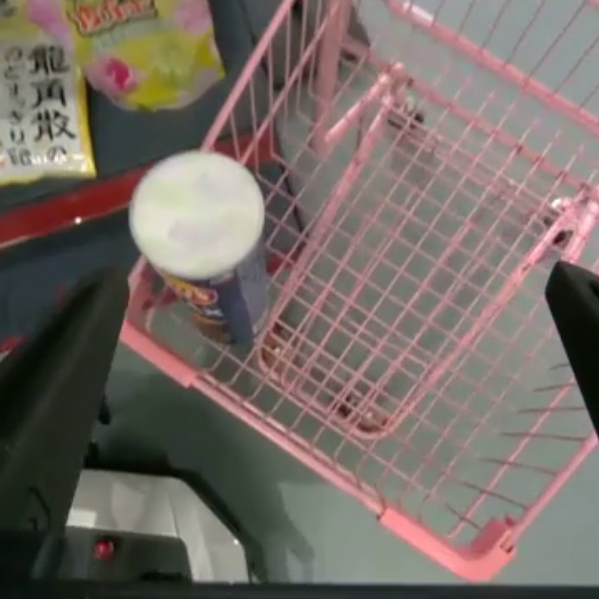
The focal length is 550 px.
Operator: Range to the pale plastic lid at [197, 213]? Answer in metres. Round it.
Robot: Around 0.27 metres.
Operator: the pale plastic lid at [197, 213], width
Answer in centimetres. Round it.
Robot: Something like 7 centimetres.
